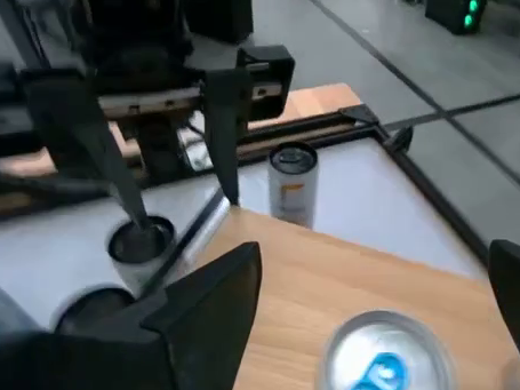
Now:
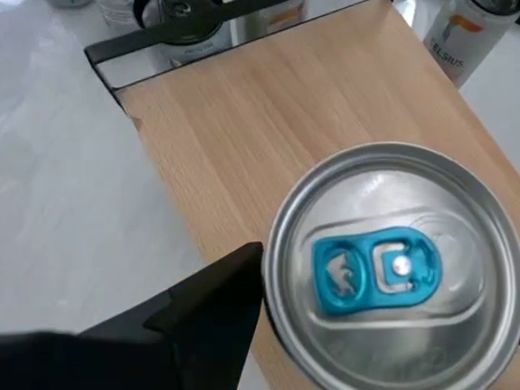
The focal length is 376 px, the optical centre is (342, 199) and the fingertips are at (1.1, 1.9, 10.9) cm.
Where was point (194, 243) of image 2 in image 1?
out of view
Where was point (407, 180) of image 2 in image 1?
[360, 333]
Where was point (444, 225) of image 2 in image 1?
[389, 340]
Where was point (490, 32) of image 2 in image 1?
[310, 182]
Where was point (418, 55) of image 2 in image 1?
[286, 230]
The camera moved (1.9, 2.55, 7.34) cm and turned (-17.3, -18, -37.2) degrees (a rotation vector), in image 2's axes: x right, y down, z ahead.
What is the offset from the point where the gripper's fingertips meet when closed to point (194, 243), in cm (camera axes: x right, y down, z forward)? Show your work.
Same point in image 1: out of view, so can't triangulate
Depth ≈ 19.5 cm
Right of the camera = (x - centre x) * depth / focal length = (194 - 342) * 19.5 / 376 = -7.7 cm
Down from the camera = (y - centre y) * depth / focal length = (243 - 199) * 19.5 / 376 = 2.3 cm
From the fingertips = (right, down, depth) - fingertips = (-7.7, 2.3, 19.5) - (1.1, 1.9, 10.9) = (-8.8, 0.4, 8.6) cm
Between the fingers? no
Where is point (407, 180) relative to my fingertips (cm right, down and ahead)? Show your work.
Same point in image 1: (360, 333)
Lens distortion: small
Without the rotation = (360, 333) rotated by (17.3, 18, 37.2) degrees = (422, 244)
Parallax in y = 244 - 180 = 64 px
Pixels from centre = 244 - 199 = 45 px
Depth = (focal length * move down - pixels from centre * move ahead) / parallax = (376 * 2.55 - 45 * 7.34) / 64 = (958.8 - 330.3) / 64 = 628.5 / 64 = 9.8 cm
Right of the camera = (x - centre x) * depth / focal length = (407 - 342) * 9.8 / 376 = 1.7 cm
Down from the camera = (y - centre y) * depth / focal length = (180 - 199) * 9.8 / 376 = -0.5 cm
From the fingertips = (right, down, depth) - fingertips = (1.7, -0.5, 9.8) - (1.1, 1.9, 10.9) = (0.6, -2.4, -1.1) cm
Between the fingers? no
